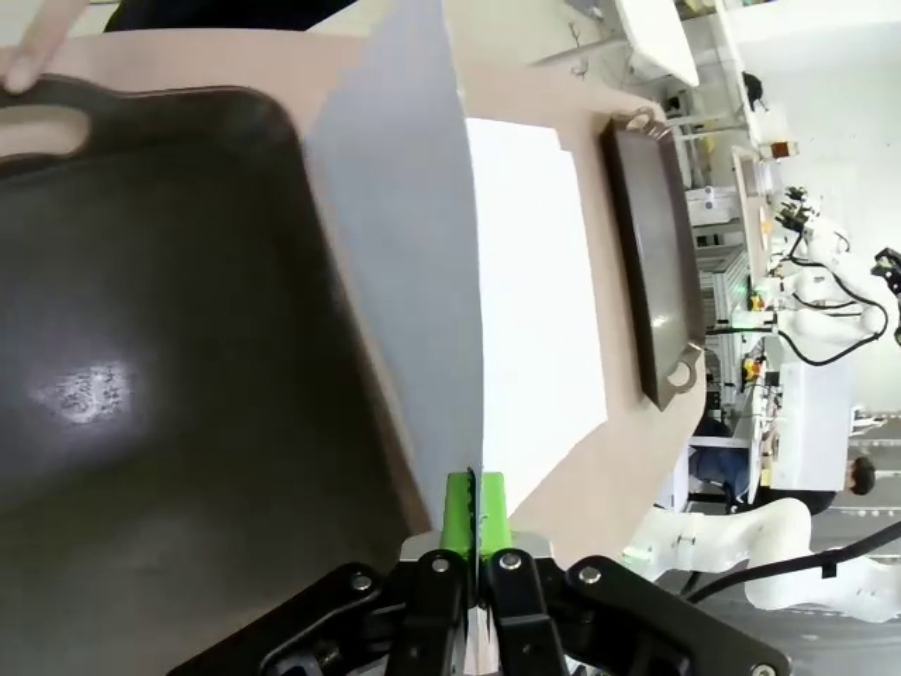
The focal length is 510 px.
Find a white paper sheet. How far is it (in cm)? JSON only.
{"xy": [545, 402], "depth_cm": 45.4}
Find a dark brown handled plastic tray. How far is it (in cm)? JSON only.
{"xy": [639, 151], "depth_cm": 66.9}
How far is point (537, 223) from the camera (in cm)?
44.8
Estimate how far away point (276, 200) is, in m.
0.241
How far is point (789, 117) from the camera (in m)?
3.633
